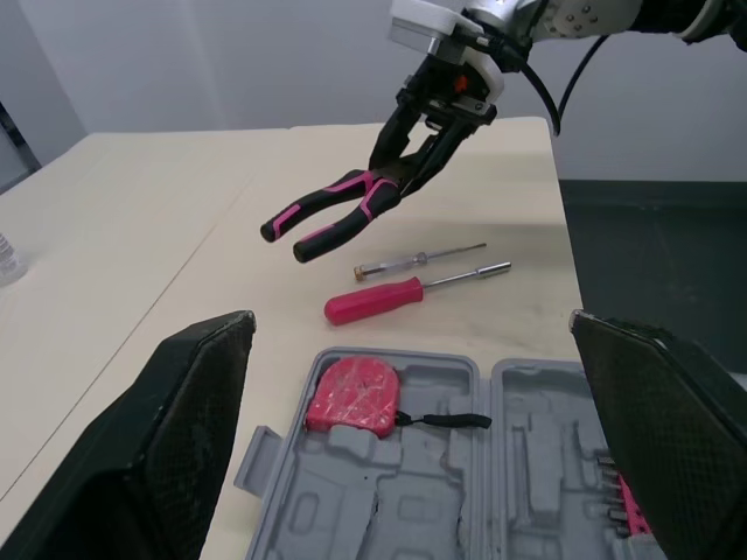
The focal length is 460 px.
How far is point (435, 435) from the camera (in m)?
0.294
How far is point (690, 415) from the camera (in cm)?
6.4
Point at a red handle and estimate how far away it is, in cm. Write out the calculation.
Pixel: (362, 303)
Edges: (325, 314), (421, 288)
Size in pixels = sqrt((421 - 325)^2 + (314 - 288)^2) = 99 px
Real size ≈ 8.6 cm
Distance = focal length * real size / size in pixels = 460 * 8.6 / 99 = 40.0 cm
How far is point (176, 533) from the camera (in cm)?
6.2
